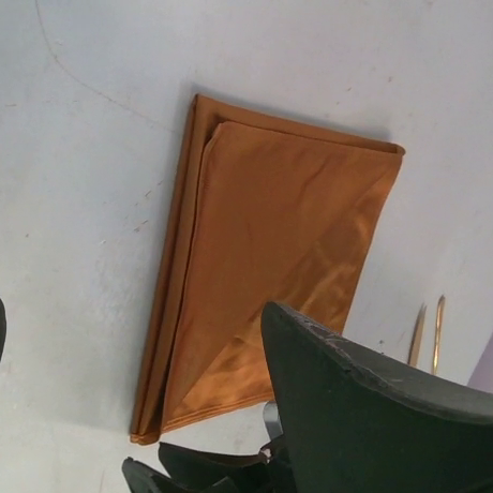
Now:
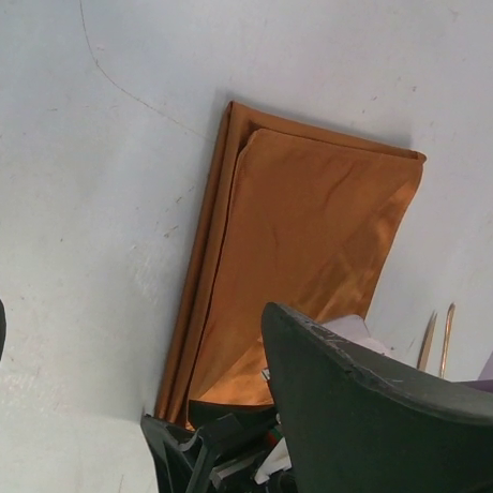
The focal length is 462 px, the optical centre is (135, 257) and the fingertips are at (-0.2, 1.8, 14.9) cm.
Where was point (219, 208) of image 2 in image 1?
[187, 202]
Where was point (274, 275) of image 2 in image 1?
[250, 271]
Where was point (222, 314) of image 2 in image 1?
[198, 310]
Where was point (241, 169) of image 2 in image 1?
[209, 162]
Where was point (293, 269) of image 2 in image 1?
[269, 264]
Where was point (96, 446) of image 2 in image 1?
[74, 442]
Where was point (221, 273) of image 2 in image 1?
[193, 268]
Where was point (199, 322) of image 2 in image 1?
[172, 318]
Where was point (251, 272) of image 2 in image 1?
[225, 267]
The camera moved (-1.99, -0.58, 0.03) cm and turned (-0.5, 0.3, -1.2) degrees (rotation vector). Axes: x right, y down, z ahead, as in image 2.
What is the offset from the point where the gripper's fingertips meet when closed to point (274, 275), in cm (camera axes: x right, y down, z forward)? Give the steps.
Same point in image 1: (250, 271)
Lens distortion: small
Corrected for the turn = (250, 271) rotated by (0.5, -0.3, 1.2) degrees = (247, 269)
Parallax in x = 247 - 274 = -27 px
Pixels from centre = 247 - 135 = 112 px
Depth = (focal length * move right - pixels from centre * move ahead) / parallax = (462 * (-1.99) - 112 * 0.03) / (-27) = (-919.38 - 3.36) / (-27) = -922.74 / (-27) = 34.2 cm
Right of the camera: about 10.4 cm
Down from the camera: about 1.4 cm
From the fingertips = (right, down, depth) - fingertips = (10.4, 1.4, 34.2) - (-0.2, 1.8, 14.9) = (10.6, -0.4, 19.3) cm
Is that point where the fingertips would close? no
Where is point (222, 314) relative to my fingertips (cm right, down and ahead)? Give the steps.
Same point in image 1: (198, 310)
Lens distortion: small
Corrected for the turn = (198, 310) rotated by (0.5, -0.3, 1.2) degrees = (194, 307)
Parallax in x = 194 - 222 = -28 px
Pixels from centre = 194 - 135 = 59 px
Depth = (focal length * move right - pixels from centre * move ahead) / parallax = (462 * (-1.99) - 59 * 0.03) / (-28) = (-919.38 - 1.77) / (-28) = -921.15 / (-28) = 32.9 cm
Right of the camera = (x - centre x) * depth / focal length = (222 - 135) * 32.9 / 462 = 6.2 cm
Down from the camera = (y - centre y) * depth / focal length = (314 - 257) * 32.9 / 462 = 4.1 cm
From the fingertips = (right, down, depth) - fingertips = (6.2, 4.1, 32.9) - (-0.2, 1.8, 14.9) = (6.4, 2.3, 18.0) cm
Is that point where the fingertips would close? no
